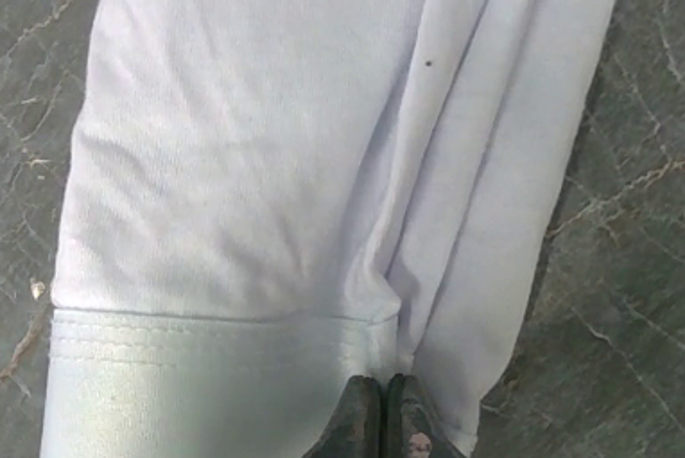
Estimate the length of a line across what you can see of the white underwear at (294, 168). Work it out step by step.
Real size: about 8.5 cm
Endpoints: (75, 127), (549, 217)
Size in the image = sqrt((549 - 75)^2 + (217 - 127)^2) = 482 px
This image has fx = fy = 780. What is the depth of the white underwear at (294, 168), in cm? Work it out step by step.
Distance from the camera = focal length * real size / size in the image = 780 * 8.5 / 482 = 13.8 cm
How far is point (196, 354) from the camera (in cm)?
13.4
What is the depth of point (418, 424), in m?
0.11
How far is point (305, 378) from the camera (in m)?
0.14
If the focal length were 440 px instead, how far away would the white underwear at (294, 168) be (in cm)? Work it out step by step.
Distance from the camera = focal length * real size / size in the image = 440 * 8.5 / 482 = 7.8 cm
